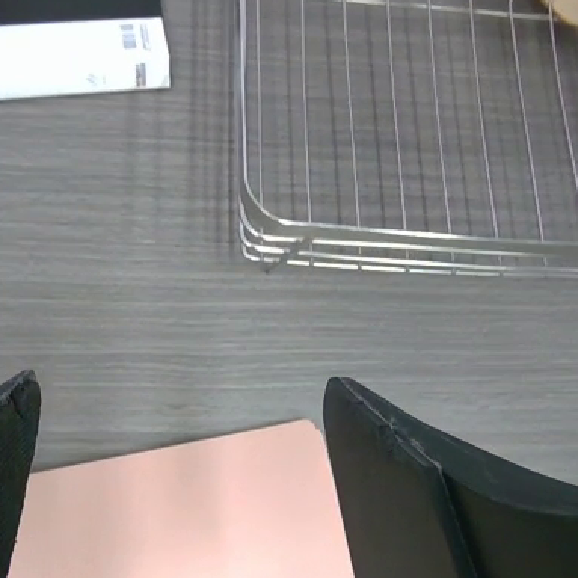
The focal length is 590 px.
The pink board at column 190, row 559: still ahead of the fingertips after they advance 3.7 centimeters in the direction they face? no
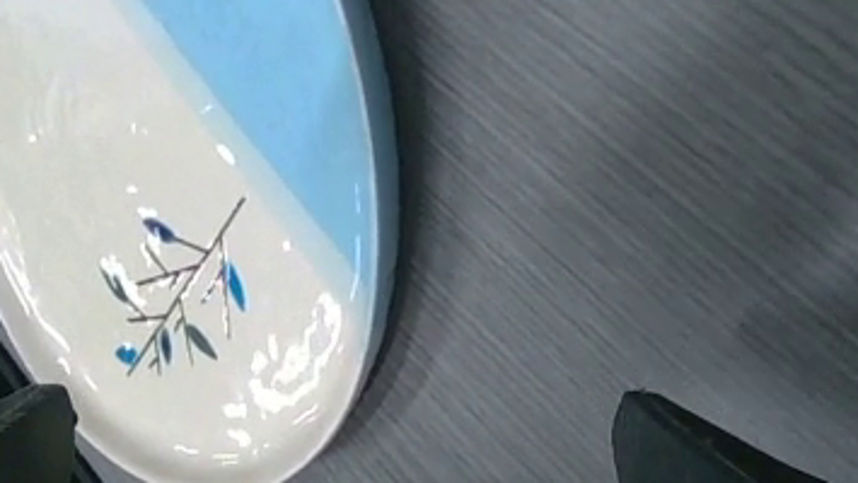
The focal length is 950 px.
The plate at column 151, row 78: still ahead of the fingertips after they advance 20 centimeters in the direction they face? no
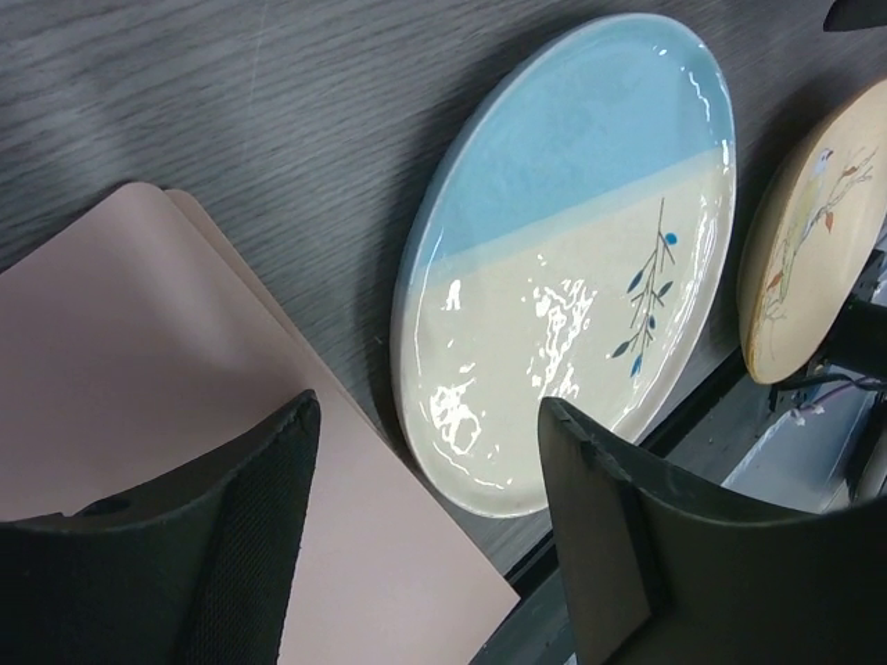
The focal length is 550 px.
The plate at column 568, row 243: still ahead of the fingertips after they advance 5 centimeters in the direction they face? yes
